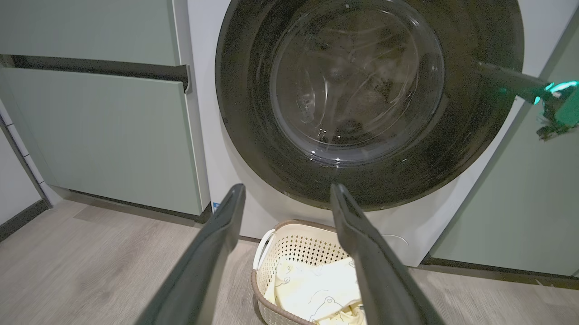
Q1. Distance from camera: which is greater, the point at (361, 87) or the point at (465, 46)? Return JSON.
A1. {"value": "point at (361, 87)"}

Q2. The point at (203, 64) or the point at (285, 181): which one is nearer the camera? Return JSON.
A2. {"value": "point at (203, 64)"}

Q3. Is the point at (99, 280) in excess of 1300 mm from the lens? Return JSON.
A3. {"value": false}

